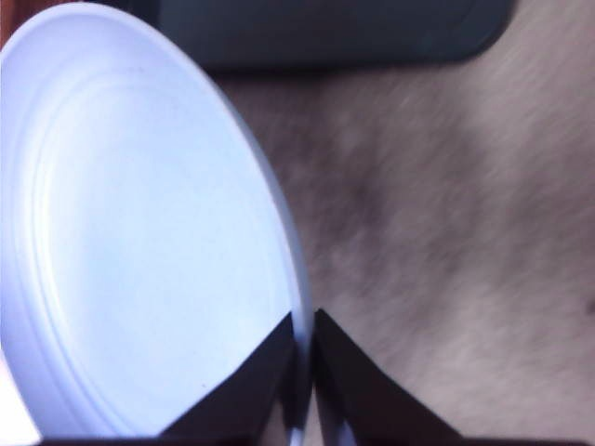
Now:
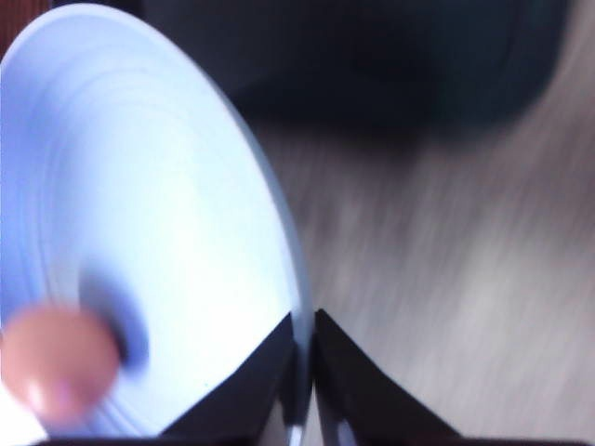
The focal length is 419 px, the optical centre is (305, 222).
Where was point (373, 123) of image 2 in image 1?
[375, 50]
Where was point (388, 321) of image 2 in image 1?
[383, 231]
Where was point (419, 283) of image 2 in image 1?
[413, 190]
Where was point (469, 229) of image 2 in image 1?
[457, 134]
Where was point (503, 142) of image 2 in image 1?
[484, 56]
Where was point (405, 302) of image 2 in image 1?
[400, 210]
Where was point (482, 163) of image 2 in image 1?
[467, 76]
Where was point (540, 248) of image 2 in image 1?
[519, 140]
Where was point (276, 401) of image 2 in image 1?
on the gripper
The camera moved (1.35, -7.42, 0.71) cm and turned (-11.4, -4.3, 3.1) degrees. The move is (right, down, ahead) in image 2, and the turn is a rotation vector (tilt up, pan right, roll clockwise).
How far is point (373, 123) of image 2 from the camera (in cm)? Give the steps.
Same point in image 1: (375, 50)
Lens distortion: small
Without the rotation = (375, 50) rotated by (11.4, 4.3, -3.1) degrees = (405, -67)
Parallax in y = -67 - 123 = -190 px
Pixels from centre = -67 - 222 = -289 px
Depth = (focal length * move down - pixels from centre * move ahead) / parallax = (419 * (-7.42) - (-289) * 0.71) / (-190) = (-3108.98 - (-205.19)) / (-190) = -2903.79 / (-190) = 15.3 cm
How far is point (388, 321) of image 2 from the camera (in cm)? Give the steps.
Same point in image 1: (383, 231)
Lens distortion: small
Without the rotation = (383, 231) rotated by (11.4, 4.3, -3.1) degrees = (416, 141)
Parallax in y = 141 - 321 = -180 px
Pixels from centre = 141 - 222 = -81 px
Depth = (focal length * move down - pixels from centre * move ahead) / parallax = (419 * (-7.42) - (-81) * 0.71) / (-180) = (-3108.98 - (-57.51)) / (-180) = -3051.47 / (-180) = 17.0 cm
